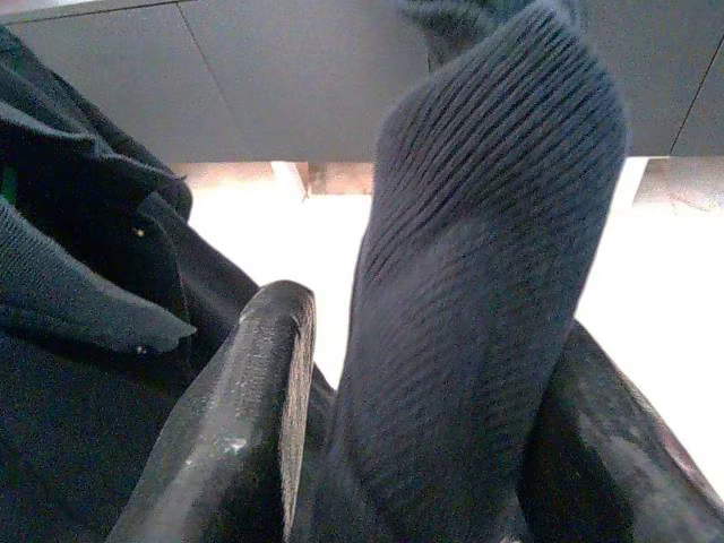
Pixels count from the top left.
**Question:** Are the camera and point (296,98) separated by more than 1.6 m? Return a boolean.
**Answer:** false

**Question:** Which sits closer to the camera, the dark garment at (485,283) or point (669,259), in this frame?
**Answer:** the dark garment at (485,283)

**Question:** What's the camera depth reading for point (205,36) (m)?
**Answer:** approx. 0.706 m

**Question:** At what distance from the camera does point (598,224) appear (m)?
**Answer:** approx. 0.061 m

